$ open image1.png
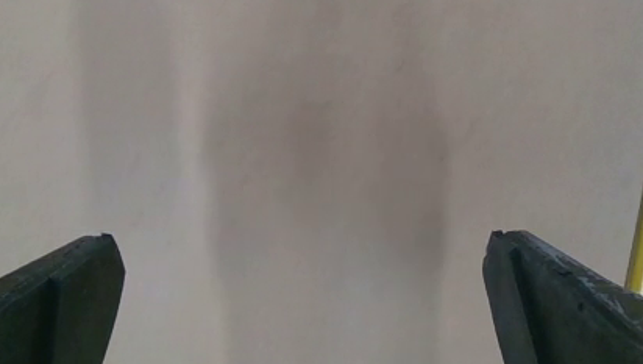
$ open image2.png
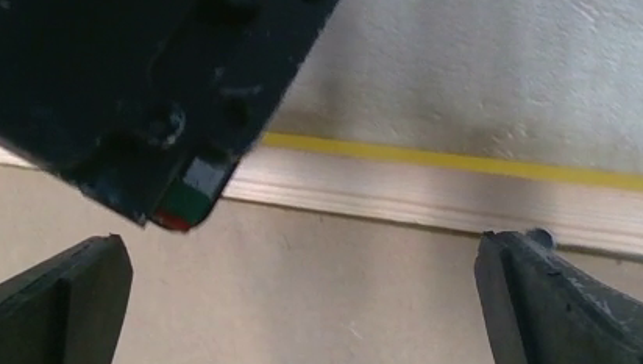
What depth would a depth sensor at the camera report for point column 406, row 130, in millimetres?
182 millimetres
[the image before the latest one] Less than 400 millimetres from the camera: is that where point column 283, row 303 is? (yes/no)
Yes
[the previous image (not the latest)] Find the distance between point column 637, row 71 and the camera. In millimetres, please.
170 millimetres
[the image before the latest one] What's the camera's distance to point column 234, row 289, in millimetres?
198 millimetres
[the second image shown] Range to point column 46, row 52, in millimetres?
72 millimetres
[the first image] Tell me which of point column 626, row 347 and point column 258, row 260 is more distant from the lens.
Point column 258, row 260
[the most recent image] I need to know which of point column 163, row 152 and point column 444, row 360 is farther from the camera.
Point column 444, row 360
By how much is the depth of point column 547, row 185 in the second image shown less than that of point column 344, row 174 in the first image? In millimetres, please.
28 millimetres
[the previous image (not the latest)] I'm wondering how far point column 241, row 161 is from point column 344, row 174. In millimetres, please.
29 millimetres
